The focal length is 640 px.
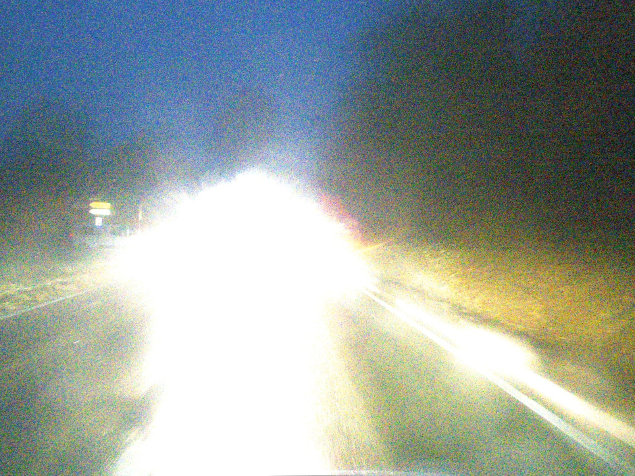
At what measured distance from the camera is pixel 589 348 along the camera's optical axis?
8455mm

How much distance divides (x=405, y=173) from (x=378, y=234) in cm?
993

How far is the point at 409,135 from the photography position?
3105cm

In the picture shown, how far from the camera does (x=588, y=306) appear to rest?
9.76 meters

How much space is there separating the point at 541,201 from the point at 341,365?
11860mm

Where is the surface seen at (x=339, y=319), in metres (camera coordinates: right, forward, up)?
(0.41, 11.63, -1.40)

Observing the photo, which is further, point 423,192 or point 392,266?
point 423,192

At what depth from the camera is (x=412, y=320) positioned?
1195 cm

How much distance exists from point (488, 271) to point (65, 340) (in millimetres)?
9948

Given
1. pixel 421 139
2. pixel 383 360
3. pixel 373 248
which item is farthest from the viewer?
pixel 373 248

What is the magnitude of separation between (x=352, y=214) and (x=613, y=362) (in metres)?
69.3

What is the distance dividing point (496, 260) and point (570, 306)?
5575 mm

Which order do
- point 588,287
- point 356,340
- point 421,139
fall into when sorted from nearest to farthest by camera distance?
point 356,340 < point 588,287 < point 421,139

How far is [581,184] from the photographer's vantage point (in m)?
15.5

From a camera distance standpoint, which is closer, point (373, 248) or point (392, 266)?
point (392, 266)

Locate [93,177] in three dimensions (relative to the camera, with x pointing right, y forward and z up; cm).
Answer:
(-1108, 3167, 284)

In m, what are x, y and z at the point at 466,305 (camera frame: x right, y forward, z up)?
(3.19, 13.74, -1.38)

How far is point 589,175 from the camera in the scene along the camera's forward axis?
1743 centimetres

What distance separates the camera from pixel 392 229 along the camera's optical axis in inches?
1677

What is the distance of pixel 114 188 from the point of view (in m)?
32.0

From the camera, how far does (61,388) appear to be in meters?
6.38

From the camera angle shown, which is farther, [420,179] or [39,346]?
[420,179]

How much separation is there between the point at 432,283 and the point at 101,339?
422 inches
